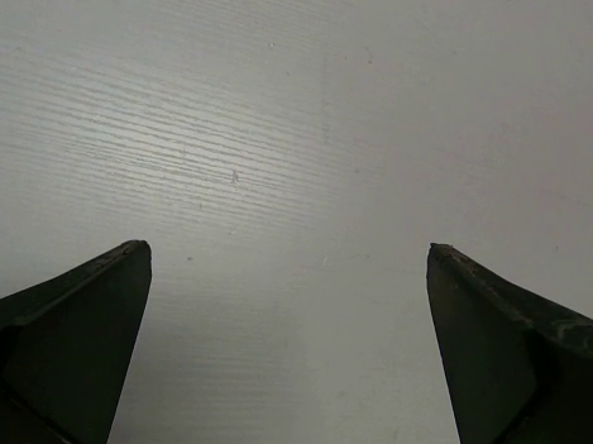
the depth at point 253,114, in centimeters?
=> 28.9
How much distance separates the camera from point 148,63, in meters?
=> 0.267
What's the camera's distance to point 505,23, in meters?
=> 0.363
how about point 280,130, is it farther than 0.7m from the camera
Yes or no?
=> no
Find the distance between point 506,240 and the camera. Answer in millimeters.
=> 357
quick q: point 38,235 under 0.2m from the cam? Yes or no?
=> no
